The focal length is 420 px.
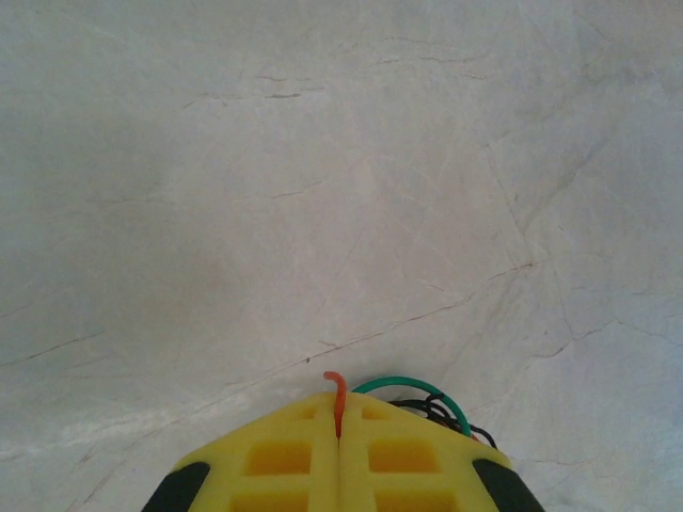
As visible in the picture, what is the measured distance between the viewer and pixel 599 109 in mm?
182

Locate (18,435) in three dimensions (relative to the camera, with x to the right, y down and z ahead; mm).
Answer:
(-77, 43, 100)

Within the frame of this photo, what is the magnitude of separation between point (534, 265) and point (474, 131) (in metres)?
0.067

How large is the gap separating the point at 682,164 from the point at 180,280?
0.855ft

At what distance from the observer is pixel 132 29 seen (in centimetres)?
9.6

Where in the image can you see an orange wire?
(340, 396)

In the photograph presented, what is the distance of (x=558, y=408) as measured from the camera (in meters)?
0.210

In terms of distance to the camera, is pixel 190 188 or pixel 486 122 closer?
pixel 190 188

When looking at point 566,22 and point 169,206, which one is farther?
point 566,22

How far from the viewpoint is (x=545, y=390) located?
20.2cm

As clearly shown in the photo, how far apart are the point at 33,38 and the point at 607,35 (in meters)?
0.205

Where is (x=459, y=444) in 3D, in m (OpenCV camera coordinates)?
(0.020, 0.030, 0.067)

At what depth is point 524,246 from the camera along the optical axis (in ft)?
0.574

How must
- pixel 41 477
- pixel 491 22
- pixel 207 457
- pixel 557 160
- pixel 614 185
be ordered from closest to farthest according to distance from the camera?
pixel 207 457
pixel 41 477
pixel 491 22
pixel 557 160
pixel 614 185

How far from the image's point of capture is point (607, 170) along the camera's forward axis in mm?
193

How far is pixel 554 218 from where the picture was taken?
0.181m

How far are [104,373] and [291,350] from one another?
5.2 centimetres

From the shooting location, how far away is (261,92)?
113mm
